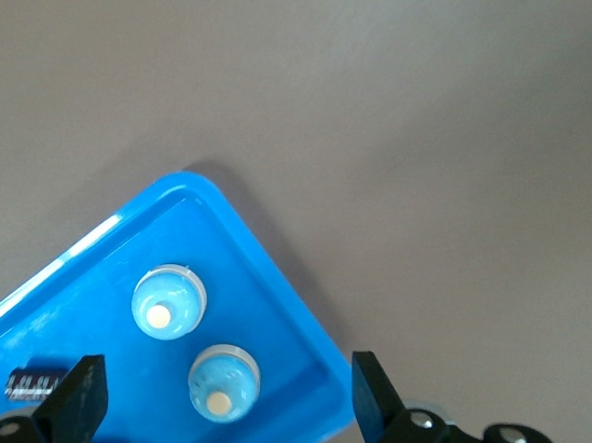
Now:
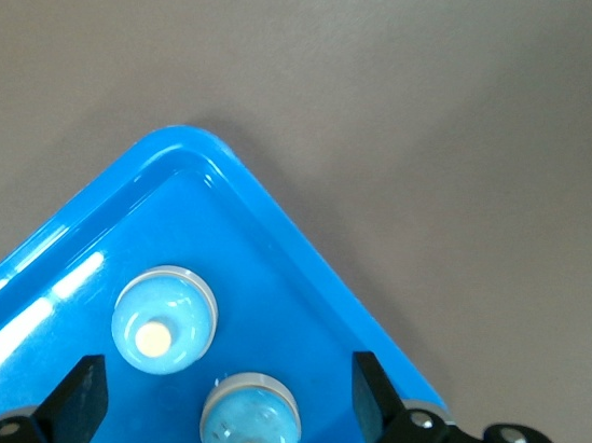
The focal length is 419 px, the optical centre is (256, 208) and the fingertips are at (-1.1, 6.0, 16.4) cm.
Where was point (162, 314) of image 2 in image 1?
[166, 300]
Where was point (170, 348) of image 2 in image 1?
[170, 323]
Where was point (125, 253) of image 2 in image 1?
[144, 253]
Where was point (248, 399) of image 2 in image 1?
[221, 362]
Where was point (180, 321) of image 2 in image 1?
[178, 305]
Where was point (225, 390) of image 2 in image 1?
[207, 355]
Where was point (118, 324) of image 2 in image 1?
[135, 303]
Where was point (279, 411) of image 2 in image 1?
[243, 372]
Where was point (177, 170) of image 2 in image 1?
[184, 198]
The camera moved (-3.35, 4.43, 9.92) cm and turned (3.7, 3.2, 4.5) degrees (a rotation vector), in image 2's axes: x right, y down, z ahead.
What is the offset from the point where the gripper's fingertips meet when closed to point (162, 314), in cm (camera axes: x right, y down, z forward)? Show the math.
Match in image 1: (166, 300)
Lens distortion: small
Corrected for the turn = (166, 300) rotated by (-3.7, -3.2, -4.5) degrees = (148, 338)
Parallax in y = 338 - 314 = 24 px
Pixels from centre = 338 - 208 = 130 px
Depth = (focal length × move down - pixels from centre × move ahead) / parallax = (419 × 4.43 - 130 × 9.92) / 24 = (1856.17 - 1289.6) / 24 = 566.57 / 24 = 23.6 cm
Right of the camera = (x - centre x) × depth / focal length = (162 - 256) × 23.6 / 419 = -5.3 cm
Down from the camera = (y - centre y) × depth / focal length = (314 - 208) × 23.6 / 419 = 6.0 cm
Offset = (right, down, depth) - fingertips = (-5.3, 6.0, 23.6) - (-1.1, 6.0, 16.4) = (-4.2, 0.0, 7.2) cm
Is that point where the fingertips would close? no
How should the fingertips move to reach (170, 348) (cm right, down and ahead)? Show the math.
Match in image 1: (170, 323)
Lens distortion: small
Corrected for the turn = (170, 323) rotated by (-3.7, -3.2, -4.5) degrees = (154, 362)
Parallax in x = 154 - 170 = -16 px
Pixels from centre = 154 - 256 = -102 px
Depth = (focal length × move right - pixels from centre × move ahead) / parallax = (419 × (-3.35) - (-102) × 9.92) / (-16) = (-1403.65 - (-1011.84)) / (-16) = -391.81 / (-16) = 24.5 cm
Right of the camera = (x - centre x) × depth / focal length = (170 - 256) × 24.5 / 419 = -5.0 cm
Down from the camera = (y - centre y) × depth / focal length = (348 - 208) × 24.5 / 419 = 8.2 cm
Offset = (right, down, depth) - fingertips = (-5.0, 8.2, 24.5) - (-1.1, 6.0, 16.4) = (-3.9, 2.2, 8.1) cm
Is that point where the fingertips would close? no
